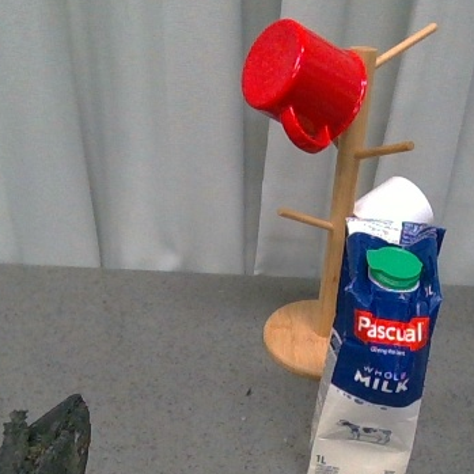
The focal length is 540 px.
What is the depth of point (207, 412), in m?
0.490
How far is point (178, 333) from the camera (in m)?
0.587
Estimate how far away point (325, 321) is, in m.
0.568
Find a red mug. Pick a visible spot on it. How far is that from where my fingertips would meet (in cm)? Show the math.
Where the fingertips would meet: pixel (316, 416), depth ≈ 10.2 cm
Red mug: pixel (303, 80), depth ≈ 37.5 cm
Ahead = object depth − fingertip depth = 37.5 − 10.2 = 27.3 cm
Right of the fingertips ≈ 1.9 cm
Down from the fingertips ≈ -18.3 cm
Total distance = √(ahead² + right² + down²) = √(27.3² + 1.9² + (-18.3)²) = 32.9 cm
